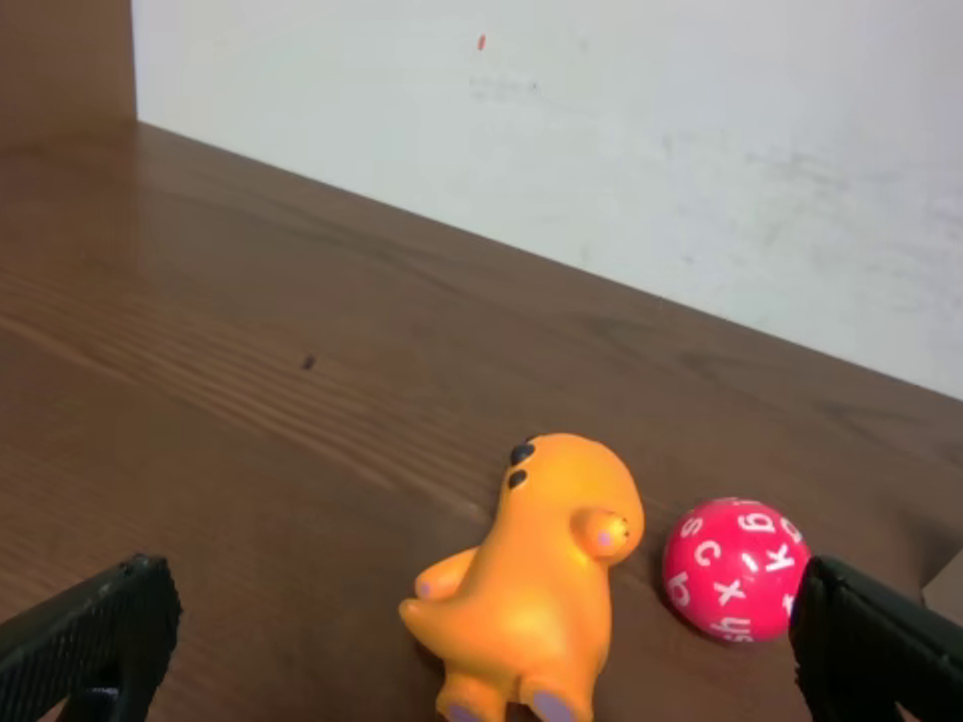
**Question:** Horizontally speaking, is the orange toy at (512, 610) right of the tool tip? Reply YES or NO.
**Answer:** YES.

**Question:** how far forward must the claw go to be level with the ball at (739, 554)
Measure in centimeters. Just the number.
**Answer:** 14.6

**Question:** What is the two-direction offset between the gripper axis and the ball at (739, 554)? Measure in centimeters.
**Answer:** right by 11.5, down by 12.7

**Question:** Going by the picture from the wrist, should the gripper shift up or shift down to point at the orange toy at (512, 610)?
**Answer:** down

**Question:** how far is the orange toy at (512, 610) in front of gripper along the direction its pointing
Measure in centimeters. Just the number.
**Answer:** 9.1

